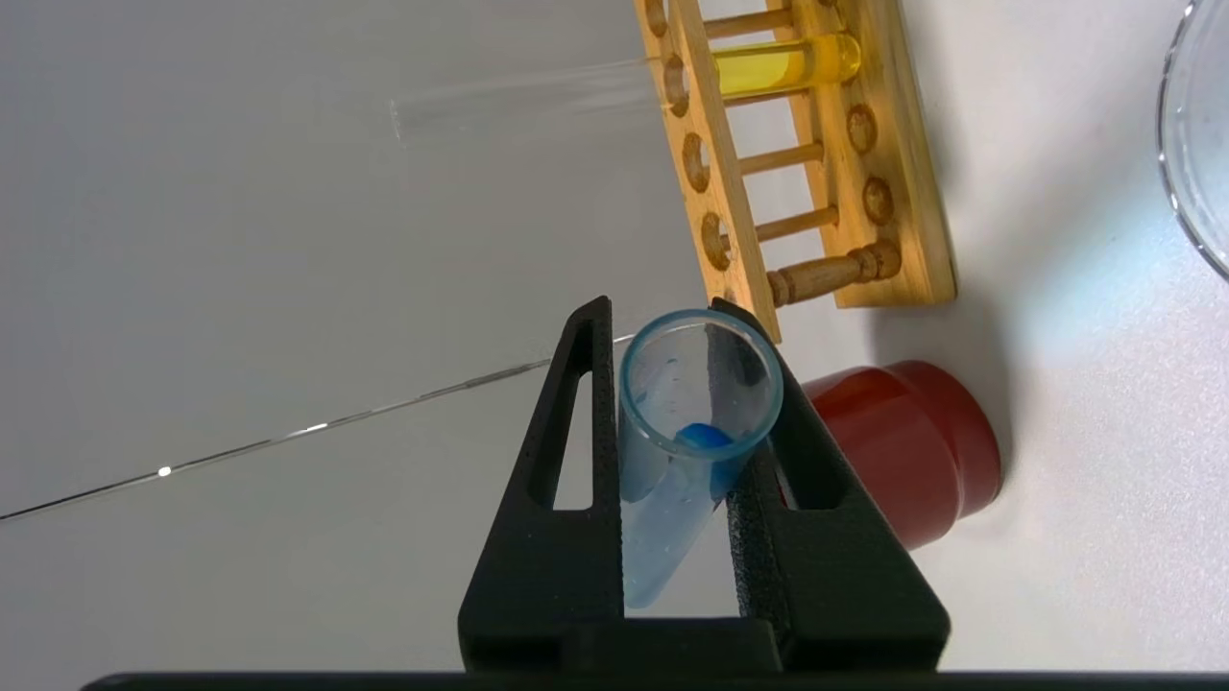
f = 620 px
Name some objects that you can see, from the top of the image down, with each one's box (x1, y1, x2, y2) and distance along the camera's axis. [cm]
1. wooden test tube rack: [634, 0, 956, 342]; 25.1 cm
2. clear glass dish: [1157, 0, 1229, 279]; 14.8 cm
3. test tube with yellow liquid: [713, 34, 861, 100]; 22.9 cm
4. red cup: [803, 361, 1001, 549]; 23.2 cm

